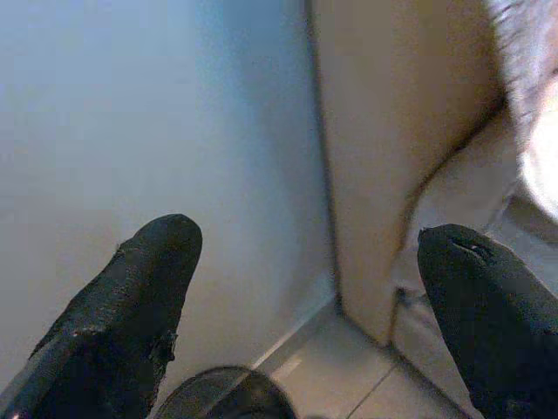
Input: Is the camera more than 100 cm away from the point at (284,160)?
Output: no
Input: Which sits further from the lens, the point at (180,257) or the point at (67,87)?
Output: the point at (67,87)
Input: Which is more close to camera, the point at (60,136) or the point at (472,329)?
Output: the point at (472,329)
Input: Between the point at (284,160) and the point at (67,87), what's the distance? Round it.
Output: approx. 28 cm
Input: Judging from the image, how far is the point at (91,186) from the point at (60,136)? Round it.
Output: approx. 6 cm
